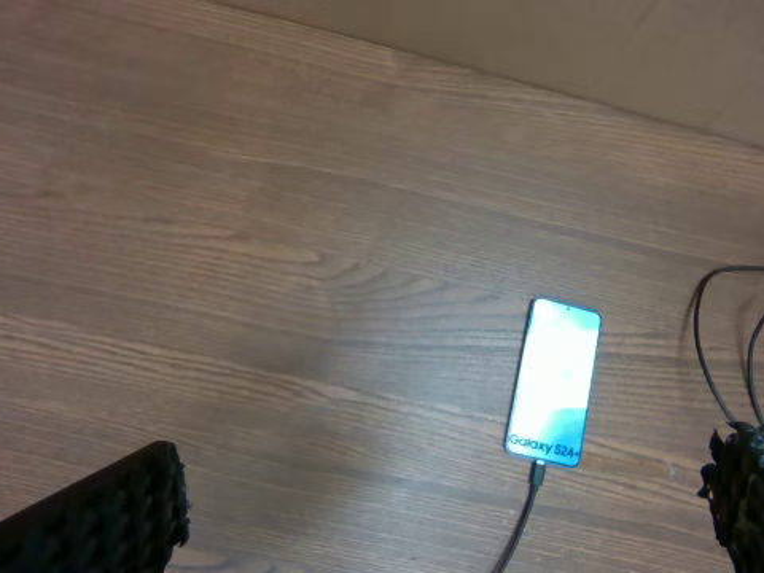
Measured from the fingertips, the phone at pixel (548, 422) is 43.4 centimeters away.
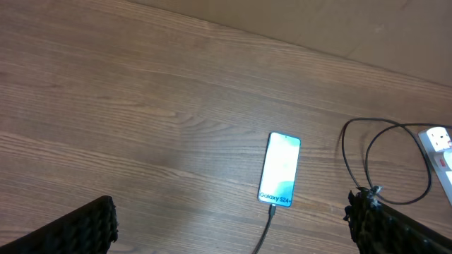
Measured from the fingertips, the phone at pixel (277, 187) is 43.5 centimeters away.
